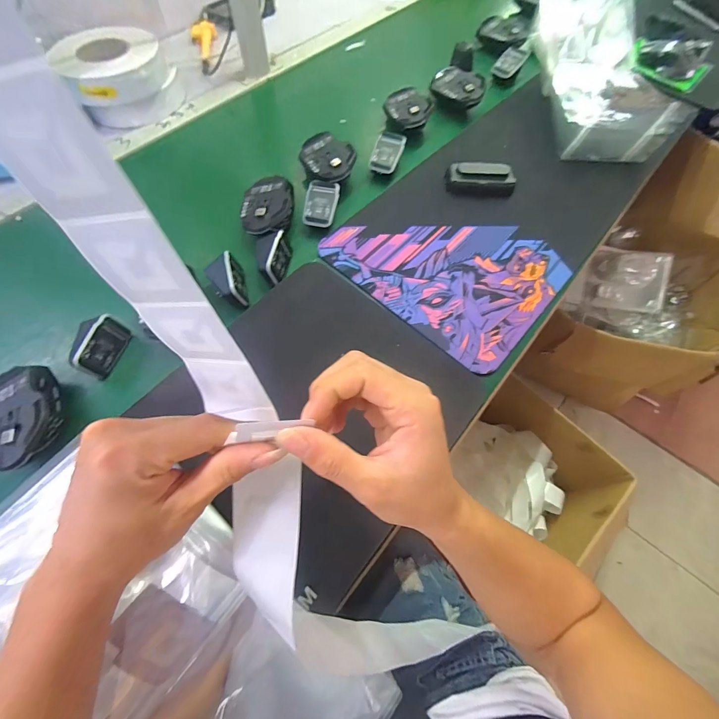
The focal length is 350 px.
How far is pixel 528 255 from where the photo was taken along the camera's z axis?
511mm

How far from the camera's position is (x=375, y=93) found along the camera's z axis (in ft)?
2.94

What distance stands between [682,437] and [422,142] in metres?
1.18

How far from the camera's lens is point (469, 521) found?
23.1 cm

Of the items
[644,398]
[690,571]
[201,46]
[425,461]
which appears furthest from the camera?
[644,398]

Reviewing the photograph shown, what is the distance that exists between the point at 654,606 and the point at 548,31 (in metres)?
1.34

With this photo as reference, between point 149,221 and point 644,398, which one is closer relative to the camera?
point 149,221

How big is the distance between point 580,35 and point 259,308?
78.8 centimetres

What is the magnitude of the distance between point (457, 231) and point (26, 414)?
0.57 m

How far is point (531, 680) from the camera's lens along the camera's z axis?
378 millimetres

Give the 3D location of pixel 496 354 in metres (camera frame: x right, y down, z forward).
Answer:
(0.172, -0.007, 0.443)

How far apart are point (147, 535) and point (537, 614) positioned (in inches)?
11.58

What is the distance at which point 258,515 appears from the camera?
23.1 cm

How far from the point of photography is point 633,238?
936mm

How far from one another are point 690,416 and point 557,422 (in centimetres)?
68.3

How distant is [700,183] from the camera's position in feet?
2.70

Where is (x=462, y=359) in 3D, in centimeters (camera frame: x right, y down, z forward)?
(12.8, 0.0, 43.9)

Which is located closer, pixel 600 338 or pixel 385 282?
pixel 385 282

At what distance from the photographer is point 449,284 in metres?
0.48

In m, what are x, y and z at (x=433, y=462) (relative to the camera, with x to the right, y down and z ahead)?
(0.041, 0.058, 0.197)

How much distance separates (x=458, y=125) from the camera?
2.213ft

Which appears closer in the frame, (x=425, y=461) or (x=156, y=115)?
(x=425, y=461)

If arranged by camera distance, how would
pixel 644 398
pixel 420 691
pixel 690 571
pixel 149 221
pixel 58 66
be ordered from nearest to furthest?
pixel 149 221 → pixel 420 691 → pixel 58 66 → pixel 690 571 → pixel 644 398
